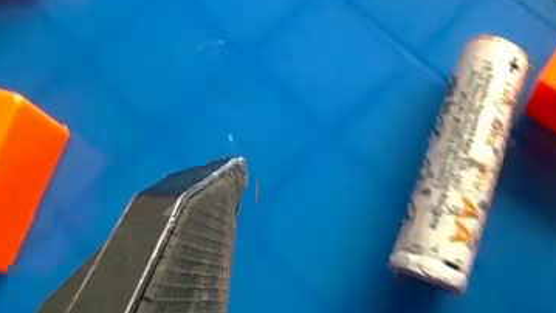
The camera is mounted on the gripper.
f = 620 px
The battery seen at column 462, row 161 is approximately 0.5 inches in width.
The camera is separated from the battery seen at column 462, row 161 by 4.2 inches.
